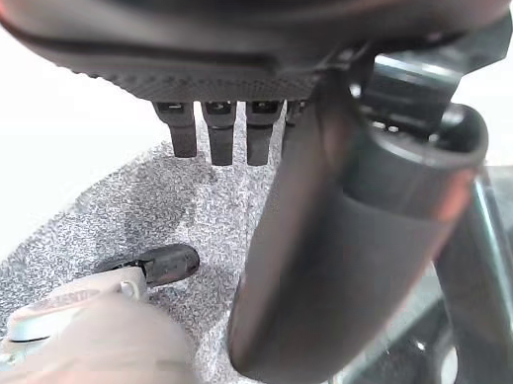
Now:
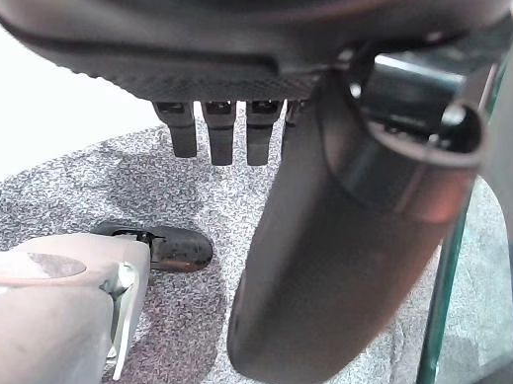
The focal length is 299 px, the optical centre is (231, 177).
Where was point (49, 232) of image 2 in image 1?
[59, 286]
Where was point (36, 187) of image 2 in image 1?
[35, 253]
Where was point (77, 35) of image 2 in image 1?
on the gripper
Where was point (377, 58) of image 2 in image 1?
on the gripper
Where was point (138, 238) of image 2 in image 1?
[133, 267]
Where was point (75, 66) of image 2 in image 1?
on the gripper
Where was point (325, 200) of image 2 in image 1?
on the gripper
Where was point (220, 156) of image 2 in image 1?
on the gripper
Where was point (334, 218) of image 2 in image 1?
on the gripper
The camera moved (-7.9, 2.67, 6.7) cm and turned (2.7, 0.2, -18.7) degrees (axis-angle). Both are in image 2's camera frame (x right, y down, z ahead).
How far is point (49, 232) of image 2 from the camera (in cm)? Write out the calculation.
Same point in image 1: (59, 286)
Lens distortion: small
Without the rotation = (59, 286) rotated by (-2.7, -0.2, 18.7) degrees = (27, 240)
Shift in x = 27 - 49 = -22 px
Pixels from centre = 27 - 231 = -204 px
Depth = (focal length · move right - pixels from centre · move ahead) / shift = (299 · (-7.9) - (-204) · 6.7) / (-22) = (-2362.1 - (-1366.8)) / (-22) = -995.3 / (-22) = 45.2 cm
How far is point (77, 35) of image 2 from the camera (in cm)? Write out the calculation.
Same point in image 1: it moves with the camera, so can't triangulate
Depth ≈ 7.4 cm
